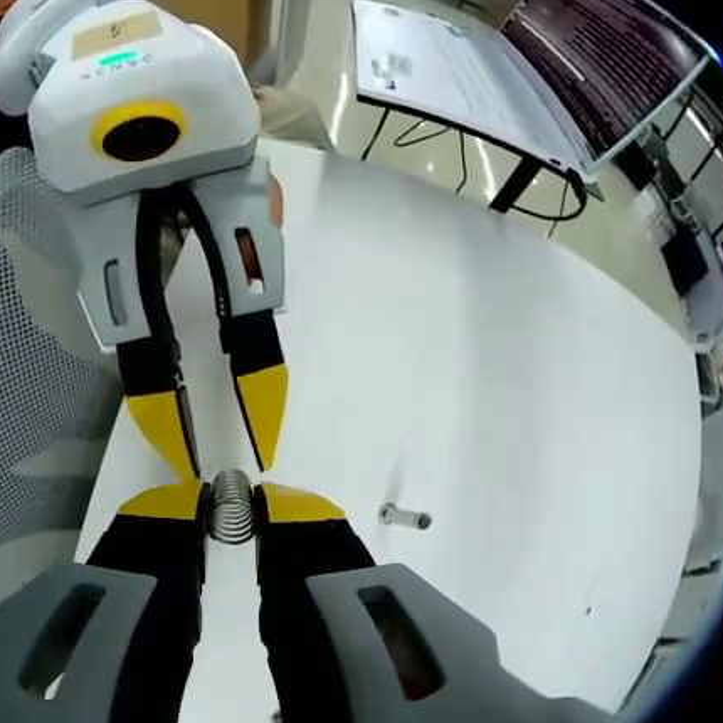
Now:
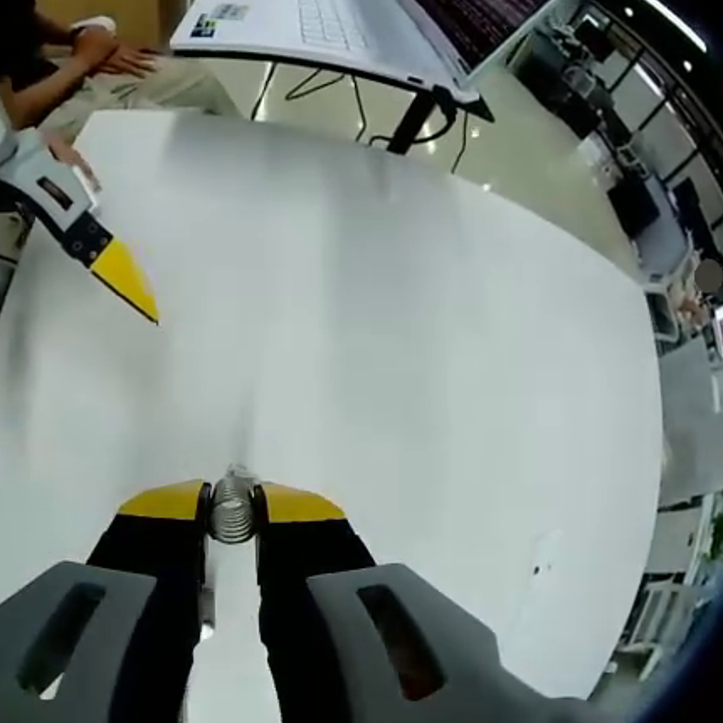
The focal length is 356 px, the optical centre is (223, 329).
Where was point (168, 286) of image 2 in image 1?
[331, 330]
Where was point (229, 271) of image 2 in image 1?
[386, 322]
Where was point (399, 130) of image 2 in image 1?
[502, 190]
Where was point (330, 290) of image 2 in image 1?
[467, 348]
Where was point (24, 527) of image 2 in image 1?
hidden
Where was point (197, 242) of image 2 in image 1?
[356, 289]
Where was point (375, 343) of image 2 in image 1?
[498, 400]
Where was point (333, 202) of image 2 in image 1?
[467, 263]
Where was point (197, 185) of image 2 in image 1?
[351, 231]
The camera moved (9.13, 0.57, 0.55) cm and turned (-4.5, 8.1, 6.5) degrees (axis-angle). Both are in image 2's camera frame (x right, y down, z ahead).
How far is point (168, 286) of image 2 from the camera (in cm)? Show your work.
Same point in image 1: (331, 330)
Lens distortion: small
Corrected for the turn = (331, 330) rotated by (4.5, -8.1, -6.5) degrees = (276, 293)
Disparity in x = 276 − 168 = 108 px
Pixels from centre = 276 − 223 = 53 px
Depth = (focal length × move right − pixels from centre × move ahead) / disparity = (356 × 9.13 − 53 × 0.55) / 108 = (3250.28 − 29.15) / 108 = 3221.13 / 108 = 29.8 cm
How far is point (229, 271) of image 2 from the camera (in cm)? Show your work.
Same point in image 1: (386, 322)
Lens distortion: too large to triangulate
Depth ≈ 29.6 cm
